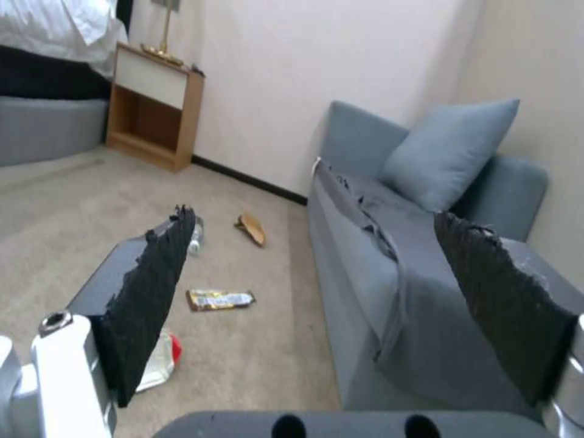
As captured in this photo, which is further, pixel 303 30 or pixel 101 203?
pixel 303 30

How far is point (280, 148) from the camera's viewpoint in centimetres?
200.4

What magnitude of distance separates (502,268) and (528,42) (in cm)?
180.4

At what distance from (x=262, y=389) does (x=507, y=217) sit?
1.094 meters

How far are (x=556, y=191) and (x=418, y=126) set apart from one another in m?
0.722

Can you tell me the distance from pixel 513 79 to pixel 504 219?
64.4 cm

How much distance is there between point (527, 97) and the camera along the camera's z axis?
1.351 m

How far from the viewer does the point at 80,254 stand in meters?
0.821

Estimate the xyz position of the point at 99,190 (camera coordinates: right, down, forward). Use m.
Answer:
(-0.777, -0.091, 1.181)

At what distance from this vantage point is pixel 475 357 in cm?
57.0

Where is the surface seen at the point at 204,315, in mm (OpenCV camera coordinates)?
(-236, 191, 790)

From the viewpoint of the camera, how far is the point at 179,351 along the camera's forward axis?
0.612 meters

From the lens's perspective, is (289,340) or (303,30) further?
(303,30)

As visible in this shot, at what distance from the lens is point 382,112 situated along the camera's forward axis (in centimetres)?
197.1

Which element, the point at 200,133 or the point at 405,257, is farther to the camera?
the point at 200,133

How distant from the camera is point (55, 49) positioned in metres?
1.190

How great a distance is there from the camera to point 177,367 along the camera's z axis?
62.5 cm

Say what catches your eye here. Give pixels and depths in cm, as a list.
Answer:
- snack wrapper [221,298]: 86.1 cm
- tan wrapper [252,228]: 128.9 cm
